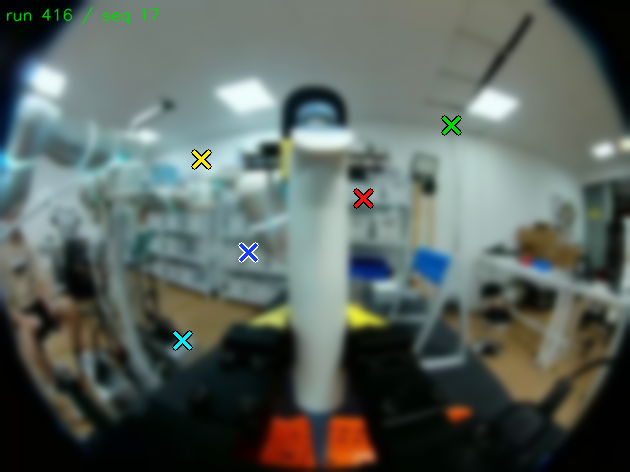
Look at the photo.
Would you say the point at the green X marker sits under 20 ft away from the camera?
yes
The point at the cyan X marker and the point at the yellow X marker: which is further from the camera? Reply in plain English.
Comparing how far the point at the cyan X marker and the point at the yellow X marker are from the camera, the farther is the point at the yellow X marker.
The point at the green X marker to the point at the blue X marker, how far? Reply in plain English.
As the crow flies, the point at the green X marker to the point at the blue X marker is 11.0 ft.
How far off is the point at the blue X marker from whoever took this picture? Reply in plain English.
The point at the blue X marker appears at a camera distance of 8.0 ft.
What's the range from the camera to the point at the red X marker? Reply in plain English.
The point at the red X marker is at a depth of 7.2 ft.
